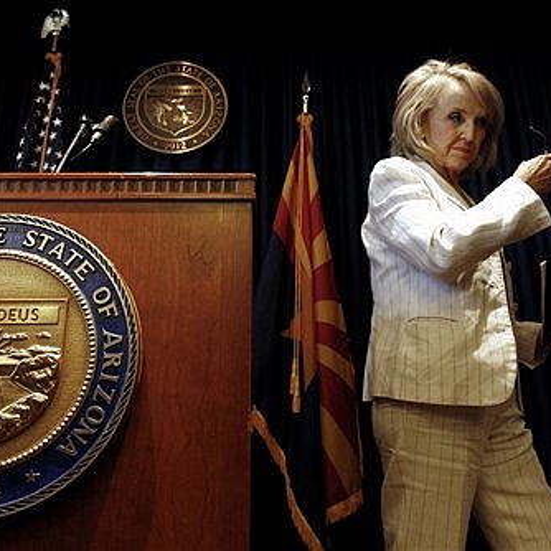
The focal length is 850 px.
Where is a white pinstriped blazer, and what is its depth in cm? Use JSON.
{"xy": [444, 286], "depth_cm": 203.8}
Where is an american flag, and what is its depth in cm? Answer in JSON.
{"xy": [43, 122], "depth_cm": 312.6}
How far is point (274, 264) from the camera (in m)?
2.710
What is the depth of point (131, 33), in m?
3.656
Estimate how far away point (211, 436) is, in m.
1.704
